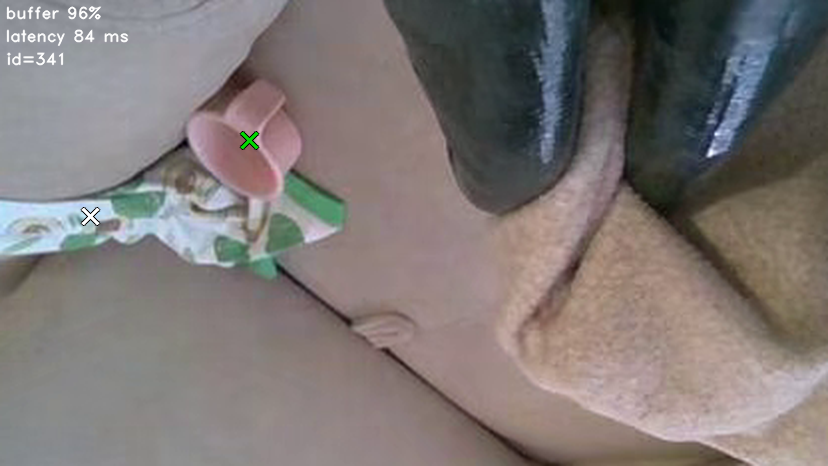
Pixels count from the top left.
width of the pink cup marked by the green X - 7 cm.
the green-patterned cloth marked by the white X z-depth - 56 cm.
